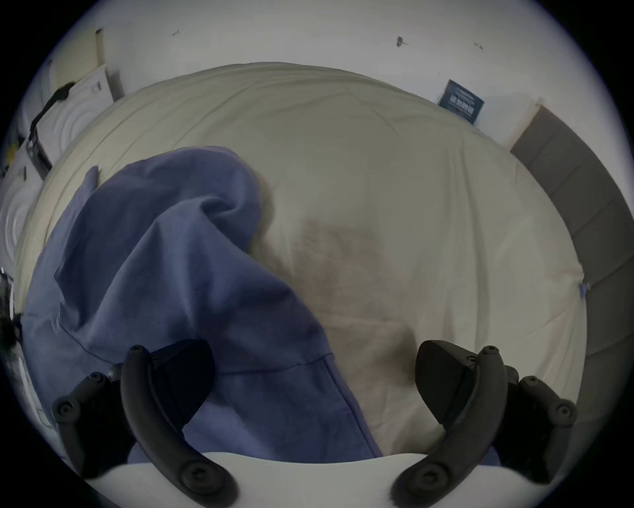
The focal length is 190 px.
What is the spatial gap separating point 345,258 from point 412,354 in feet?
0.20

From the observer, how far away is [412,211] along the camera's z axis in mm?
115

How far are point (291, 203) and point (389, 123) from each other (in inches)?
7.13

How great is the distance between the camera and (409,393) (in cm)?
6.9

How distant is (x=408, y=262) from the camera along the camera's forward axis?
9.8 centimetres

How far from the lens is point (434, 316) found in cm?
8.6

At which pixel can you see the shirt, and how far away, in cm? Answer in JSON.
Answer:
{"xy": [178, 257], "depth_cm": 6.9}

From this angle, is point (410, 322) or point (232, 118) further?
point (232, 118)

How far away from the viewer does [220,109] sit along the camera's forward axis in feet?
0.51

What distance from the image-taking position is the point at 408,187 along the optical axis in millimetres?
126

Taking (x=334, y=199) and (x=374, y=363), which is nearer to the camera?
(x=374, y=363)

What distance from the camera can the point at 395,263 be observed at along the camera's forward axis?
0.316 ft

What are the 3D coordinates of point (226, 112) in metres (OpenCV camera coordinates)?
(-0.100, -0.156, 0.151)

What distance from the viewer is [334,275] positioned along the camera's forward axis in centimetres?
8.9

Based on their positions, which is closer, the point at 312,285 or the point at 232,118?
the point at 312,285

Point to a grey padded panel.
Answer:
[566,206]

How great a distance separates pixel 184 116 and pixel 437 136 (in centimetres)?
33.2

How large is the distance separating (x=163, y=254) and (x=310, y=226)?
7.7 centimetres

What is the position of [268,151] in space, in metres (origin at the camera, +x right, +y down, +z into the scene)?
(-0.036, -0.076, 0.123)
